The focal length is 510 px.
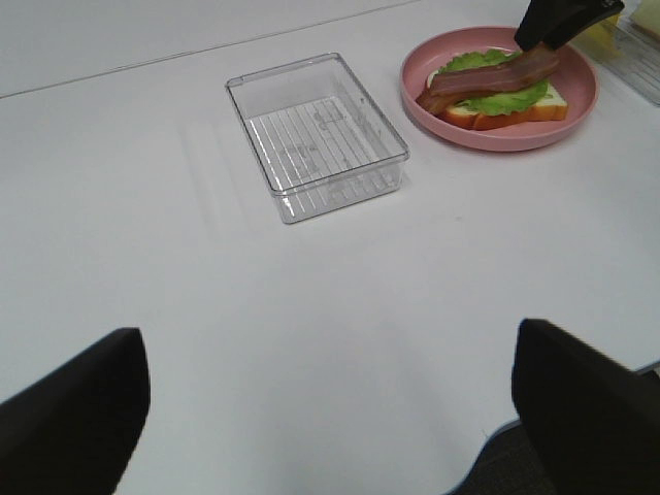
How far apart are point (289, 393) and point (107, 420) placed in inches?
11.07

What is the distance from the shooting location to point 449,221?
0.469 metres

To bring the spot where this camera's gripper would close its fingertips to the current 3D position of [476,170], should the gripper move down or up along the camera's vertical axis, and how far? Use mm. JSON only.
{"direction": "up", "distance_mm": 86}

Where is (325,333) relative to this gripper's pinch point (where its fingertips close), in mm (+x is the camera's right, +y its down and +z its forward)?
(-2, 54, 278)

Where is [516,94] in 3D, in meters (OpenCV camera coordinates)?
(0.198, -0.137, 0.539)

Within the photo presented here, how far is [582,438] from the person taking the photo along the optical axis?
0.094 m

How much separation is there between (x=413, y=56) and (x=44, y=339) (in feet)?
1.571

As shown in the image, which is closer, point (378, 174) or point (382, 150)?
point (378, 174)

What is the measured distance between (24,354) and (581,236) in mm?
469

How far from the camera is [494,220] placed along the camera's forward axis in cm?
46.6

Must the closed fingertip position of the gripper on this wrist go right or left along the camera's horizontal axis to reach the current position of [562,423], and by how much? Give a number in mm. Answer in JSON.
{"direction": "right", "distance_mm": 46}

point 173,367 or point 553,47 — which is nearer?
point 173,367

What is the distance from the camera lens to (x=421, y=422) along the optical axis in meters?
0.350

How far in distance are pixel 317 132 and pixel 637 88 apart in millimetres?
363

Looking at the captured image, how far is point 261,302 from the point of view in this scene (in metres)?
0.420

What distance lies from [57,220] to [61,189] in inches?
1.75

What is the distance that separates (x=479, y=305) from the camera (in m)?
0.408

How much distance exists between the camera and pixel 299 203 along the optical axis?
1.518 ft

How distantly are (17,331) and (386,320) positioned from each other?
0.297 m

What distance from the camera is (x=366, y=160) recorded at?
0.528 meters

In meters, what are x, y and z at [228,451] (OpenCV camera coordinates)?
(-0.067, 0.152, 0.344)

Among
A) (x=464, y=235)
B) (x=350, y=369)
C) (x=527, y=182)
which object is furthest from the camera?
(x=527, y=182)

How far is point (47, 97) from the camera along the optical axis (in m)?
0.629

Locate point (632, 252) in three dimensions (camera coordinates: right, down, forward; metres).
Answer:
(0.258, 0.023, 0.435)

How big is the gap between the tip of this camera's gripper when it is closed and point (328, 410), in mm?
257

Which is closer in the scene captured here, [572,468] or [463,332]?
[572,468]

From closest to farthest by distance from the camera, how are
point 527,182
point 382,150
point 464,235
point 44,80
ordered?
point 464,235, point 527,182, point 382,150, point 44,80
